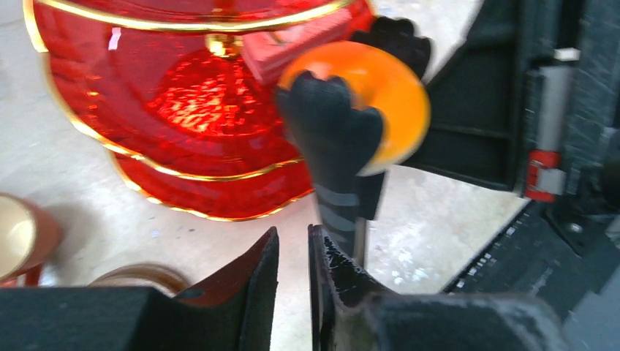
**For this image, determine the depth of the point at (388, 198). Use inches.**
13.3 in

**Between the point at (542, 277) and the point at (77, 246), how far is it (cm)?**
47.3 cm

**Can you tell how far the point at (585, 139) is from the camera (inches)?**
4.0 in

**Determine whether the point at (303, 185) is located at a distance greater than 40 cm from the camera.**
nope

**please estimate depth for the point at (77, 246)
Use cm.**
27.2 cm

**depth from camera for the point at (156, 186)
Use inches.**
10.1 in

